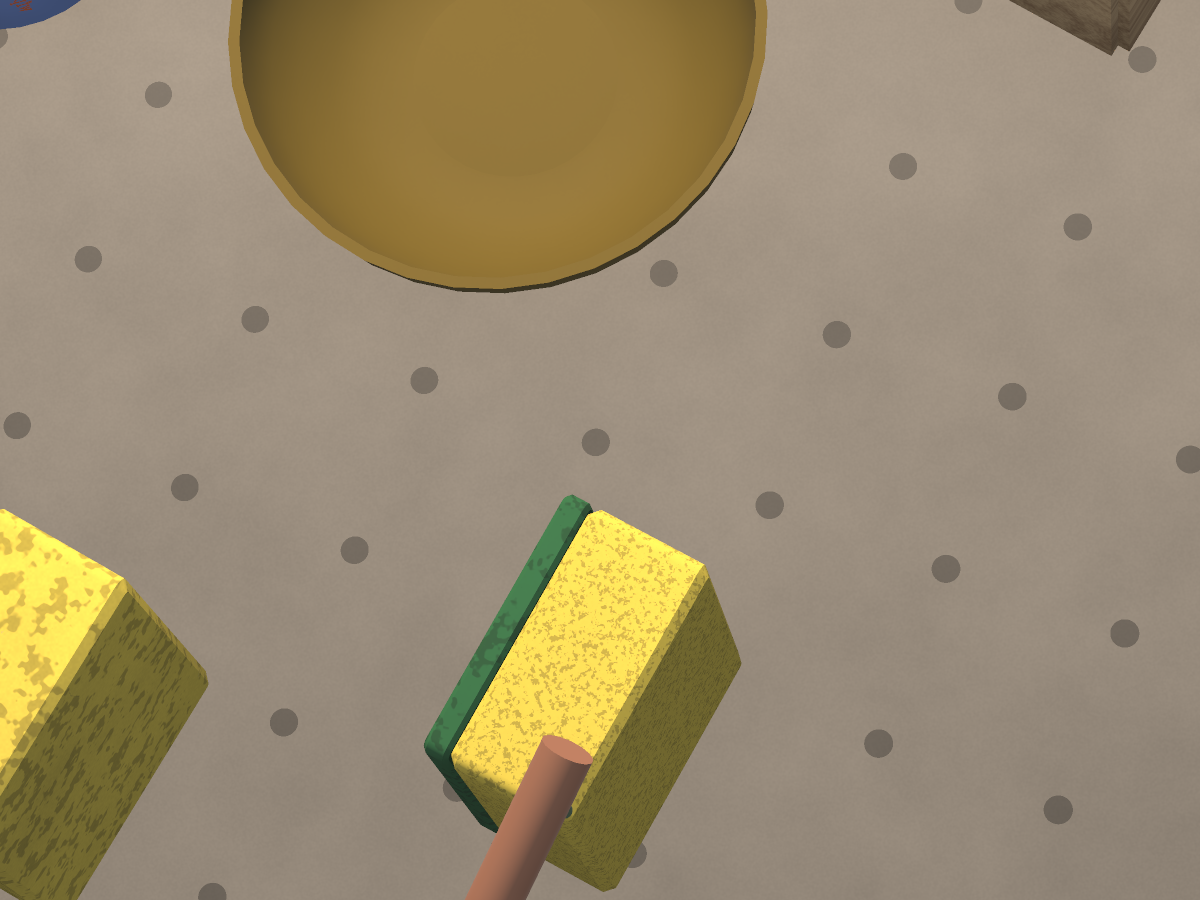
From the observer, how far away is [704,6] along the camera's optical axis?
4.276ft

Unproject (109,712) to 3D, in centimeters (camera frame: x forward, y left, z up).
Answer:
(104.2, 10.4, -5.6)

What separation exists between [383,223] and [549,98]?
5.8cm

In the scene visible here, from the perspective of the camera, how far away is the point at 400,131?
1.32m

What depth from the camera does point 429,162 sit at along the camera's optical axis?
51.71 inches

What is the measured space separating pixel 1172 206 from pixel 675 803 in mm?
205

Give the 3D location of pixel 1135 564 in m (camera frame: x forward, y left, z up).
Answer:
(1.272, -0.139, -0.030)

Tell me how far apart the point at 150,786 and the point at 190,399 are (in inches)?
4.12

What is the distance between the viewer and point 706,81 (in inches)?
51.16

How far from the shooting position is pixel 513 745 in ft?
3.32

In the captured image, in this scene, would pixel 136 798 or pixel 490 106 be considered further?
pixel 490 106

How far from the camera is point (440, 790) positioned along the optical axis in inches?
50.26

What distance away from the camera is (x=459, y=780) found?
103.7 cm

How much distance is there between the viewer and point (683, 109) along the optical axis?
130.3 centimetres

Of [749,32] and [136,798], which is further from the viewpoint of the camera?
[749,32]

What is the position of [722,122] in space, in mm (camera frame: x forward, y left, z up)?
(1285, -32, 86)

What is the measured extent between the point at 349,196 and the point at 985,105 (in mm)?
171

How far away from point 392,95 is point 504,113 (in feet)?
0.10

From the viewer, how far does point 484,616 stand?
4.221 feet

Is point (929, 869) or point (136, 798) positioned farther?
point (929, 869)

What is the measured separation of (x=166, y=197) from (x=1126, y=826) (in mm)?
308
